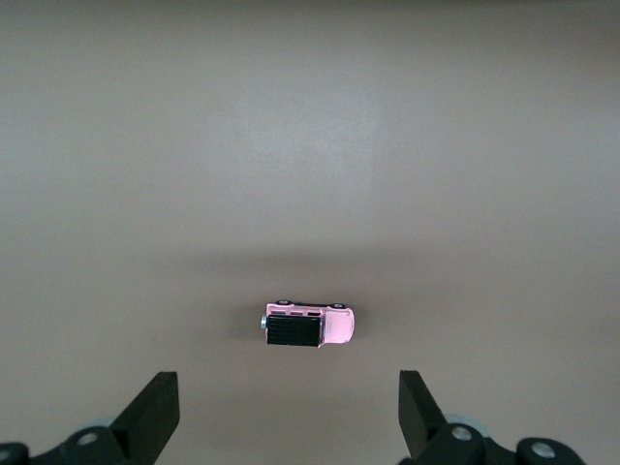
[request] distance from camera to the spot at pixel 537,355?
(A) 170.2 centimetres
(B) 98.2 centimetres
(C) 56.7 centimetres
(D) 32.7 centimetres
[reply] C
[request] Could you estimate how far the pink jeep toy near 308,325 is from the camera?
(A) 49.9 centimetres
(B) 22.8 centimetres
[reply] A
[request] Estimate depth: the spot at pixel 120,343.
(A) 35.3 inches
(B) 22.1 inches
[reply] B
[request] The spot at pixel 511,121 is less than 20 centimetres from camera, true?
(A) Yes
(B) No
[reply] B
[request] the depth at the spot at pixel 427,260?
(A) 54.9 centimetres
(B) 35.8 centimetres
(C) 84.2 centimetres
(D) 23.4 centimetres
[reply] A
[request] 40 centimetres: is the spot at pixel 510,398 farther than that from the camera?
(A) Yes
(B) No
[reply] A
